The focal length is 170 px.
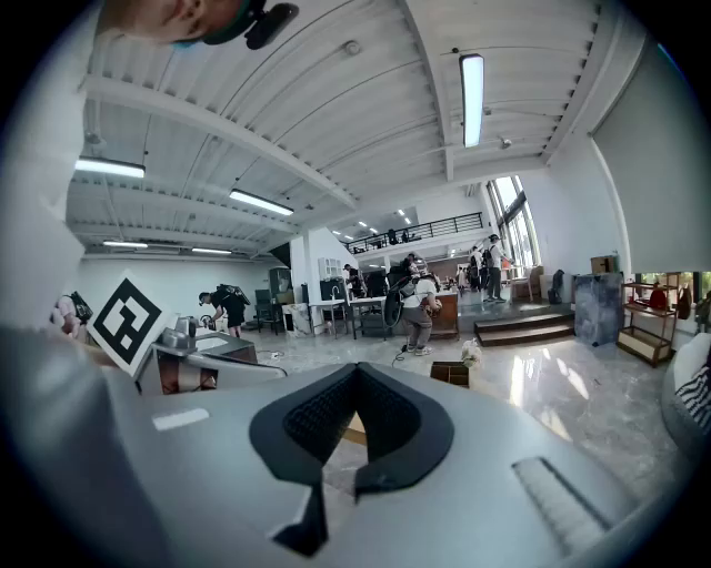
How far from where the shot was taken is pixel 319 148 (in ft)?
5.925

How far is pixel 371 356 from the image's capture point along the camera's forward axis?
2.251 metres

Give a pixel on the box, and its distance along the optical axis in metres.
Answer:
(451, 373), 0.702 metres

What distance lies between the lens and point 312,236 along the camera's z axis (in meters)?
4.147

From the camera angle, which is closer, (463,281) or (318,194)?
(318,194)

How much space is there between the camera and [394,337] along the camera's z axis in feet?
9.651

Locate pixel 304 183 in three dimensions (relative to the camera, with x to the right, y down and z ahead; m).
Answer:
(-0.913, -1.620, 2.511)

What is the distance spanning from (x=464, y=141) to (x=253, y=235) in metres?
5.005

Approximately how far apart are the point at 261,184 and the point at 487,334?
163.29 inches

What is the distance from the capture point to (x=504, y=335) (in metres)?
1.772

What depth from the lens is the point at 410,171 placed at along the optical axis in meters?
2.485

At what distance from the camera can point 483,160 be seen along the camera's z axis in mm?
2043

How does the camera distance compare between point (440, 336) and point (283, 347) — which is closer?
point (440, 336)

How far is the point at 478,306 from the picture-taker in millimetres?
2995

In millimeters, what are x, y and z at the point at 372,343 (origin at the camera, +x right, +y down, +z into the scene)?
(238, 1126, 2822)

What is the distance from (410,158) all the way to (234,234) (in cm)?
443.4

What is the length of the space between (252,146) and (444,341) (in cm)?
358.1

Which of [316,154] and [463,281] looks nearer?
[316,154]
